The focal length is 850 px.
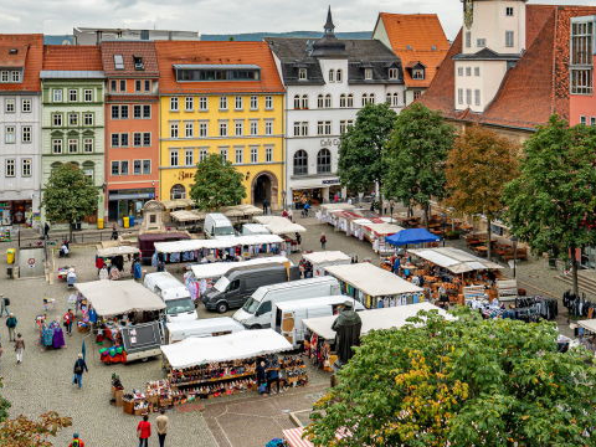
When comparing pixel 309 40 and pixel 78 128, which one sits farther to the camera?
pixel 309 40

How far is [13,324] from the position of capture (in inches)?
1429

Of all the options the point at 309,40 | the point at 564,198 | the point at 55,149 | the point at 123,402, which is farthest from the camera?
the point at 309,40

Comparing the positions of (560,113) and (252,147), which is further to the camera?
(252,147)

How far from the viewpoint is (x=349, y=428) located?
16323mm

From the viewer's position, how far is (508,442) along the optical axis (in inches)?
584

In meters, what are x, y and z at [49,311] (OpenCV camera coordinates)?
(-12.02, 4.23, 41.27)

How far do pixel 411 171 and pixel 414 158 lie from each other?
1214 millimetres

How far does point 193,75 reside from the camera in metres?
70.9

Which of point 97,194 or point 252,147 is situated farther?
point 252,147

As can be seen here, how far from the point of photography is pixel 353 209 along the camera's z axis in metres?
63.4

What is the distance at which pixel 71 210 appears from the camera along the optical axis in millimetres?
57958

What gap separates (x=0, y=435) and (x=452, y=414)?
788 centimetres

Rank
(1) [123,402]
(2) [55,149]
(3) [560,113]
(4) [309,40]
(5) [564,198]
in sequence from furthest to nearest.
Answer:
(4) [309,40], (2) [55,149], (3) [560,113], (5) [564,198], (1) [123,402]

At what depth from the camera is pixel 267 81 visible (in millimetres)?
74034

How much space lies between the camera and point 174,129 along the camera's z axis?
231 feet

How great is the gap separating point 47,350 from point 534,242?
72.7 feet

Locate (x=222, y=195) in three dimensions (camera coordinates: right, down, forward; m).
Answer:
(-5.35, -1.99, 60.60)

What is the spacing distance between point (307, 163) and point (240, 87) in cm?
927

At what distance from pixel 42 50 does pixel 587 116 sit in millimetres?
42456

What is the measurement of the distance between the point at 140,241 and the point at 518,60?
3285cm

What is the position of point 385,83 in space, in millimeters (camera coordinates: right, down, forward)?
(8163, -13020, 78812)

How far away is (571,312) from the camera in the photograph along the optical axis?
3902 centimetres
